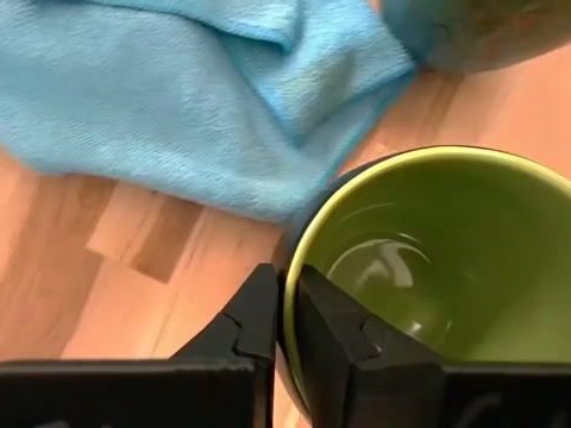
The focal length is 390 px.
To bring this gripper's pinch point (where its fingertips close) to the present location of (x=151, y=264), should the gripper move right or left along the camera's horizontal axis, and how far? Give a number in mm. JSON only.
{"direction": "left", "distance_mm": 68}

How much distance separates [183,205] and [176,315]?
0.06 metres

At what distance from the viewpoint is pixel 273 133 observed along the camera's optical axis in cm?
19.3

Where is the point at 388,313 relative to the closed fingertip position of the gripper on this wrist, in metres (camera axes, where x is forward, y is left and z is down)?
(0.044, -0.038, 0.019)

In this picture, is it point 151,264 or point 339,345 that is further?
point 151,264

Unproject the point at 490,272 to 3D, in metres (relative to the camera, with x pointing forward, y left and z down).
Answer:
(0.137, -0.070, 0.020)

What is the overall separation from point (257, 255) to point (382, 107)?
0.329 feet

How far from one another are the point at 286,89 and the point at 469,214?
0.332ft

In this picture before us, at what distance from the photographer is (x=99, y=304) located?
17.9cm

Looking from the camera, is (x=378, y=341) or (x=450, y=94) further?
(x=450, y=94)

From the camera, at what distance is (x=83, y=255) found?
0.590 ft

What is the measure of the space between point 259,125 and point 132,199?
0.239 feet

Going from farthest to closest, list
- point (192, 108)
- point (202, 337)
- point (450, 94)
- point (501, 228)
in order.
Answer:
point (450, 94) → point (192, 108) → point (501, 228) → point (202, 337)

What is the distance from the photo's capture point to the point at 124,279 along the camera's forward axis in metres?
0.18

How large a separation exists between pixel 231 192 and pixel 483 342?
0.383 ft

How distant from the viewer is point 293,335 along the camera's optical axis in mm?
92

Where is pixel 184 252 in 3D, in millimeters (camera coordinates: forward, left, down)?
(188, 50, 19)

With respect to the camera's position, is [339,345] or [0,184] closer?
[339,345]

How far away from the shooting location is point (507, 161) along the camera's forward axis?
0.10 meters

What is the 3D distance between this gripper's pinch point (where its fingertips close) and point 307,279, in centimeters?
1.8

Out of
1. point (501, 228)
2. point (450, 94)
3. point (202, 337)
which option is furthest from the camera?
point (450, 94)

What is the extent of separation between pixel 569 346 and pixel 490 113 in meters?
0.14

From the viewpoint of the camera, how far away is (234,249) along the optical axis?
0.630ft

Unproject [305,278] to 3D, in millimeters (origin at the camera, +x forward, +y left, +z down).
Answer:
(94, -5, 16)

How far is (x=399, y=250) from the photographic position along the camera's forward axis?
154 millimetres

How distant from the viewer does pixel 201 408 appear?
0.04 metres

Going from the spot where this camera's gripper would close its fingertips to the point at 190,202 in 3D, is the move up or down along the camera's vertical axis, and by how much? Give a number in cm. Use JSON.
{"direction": "up", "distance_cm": 2.6}
